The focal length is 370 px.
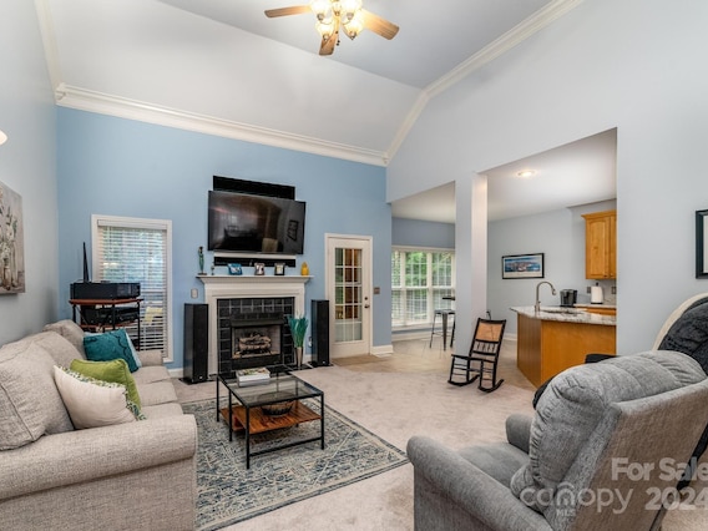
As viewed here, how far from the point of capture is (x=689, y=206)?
9.61 feet

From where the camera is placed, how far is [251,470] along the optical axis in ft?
7.98

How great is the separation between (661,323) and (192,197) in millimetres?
5164

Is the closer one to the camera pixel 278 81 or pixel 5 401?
pixel 5 401

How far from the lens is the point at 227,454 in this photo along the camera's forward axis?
2637 mm

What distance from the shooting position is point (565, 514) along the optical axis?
3.43 ft

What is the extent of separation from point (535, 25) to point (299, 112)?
2980 millimetres

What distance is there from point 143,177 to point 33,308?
83.2 inches

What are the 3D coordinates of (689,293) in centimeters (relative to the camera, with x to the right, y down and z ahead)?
(259, 22, 293)

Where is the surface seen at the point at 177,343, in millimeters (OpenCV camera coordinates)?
(-2310, 1014, 4698)

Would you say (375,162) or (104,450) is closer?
(104,450)

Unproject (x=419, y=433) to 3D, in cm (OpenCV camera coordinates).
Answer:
(54, 140, 309)

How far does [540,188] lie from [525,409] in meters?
3.36

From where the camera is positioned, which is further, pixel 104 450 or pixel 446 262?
pixel 446 262

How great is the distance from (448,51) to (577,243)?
4324 millimetres

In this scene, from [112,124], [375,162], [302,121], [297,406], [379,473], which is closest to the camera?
[379,473]

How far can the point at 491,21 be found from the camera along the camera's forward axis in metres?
3.92

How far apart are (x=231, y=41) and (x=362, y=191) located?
2.88 meters

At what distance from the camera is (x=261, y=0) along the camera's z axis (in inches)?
141

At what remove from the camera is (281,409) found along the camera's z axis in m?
2.83

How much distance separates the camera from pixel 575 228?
6828 mm

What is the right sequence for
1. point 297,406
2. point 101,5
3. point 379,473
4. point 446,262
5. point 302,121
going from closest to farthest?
1. point 379,473
2. point 297,406
3. point 101,5
4. point 302,121
5. point 446,262

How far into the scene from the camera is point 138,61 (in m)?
4.04
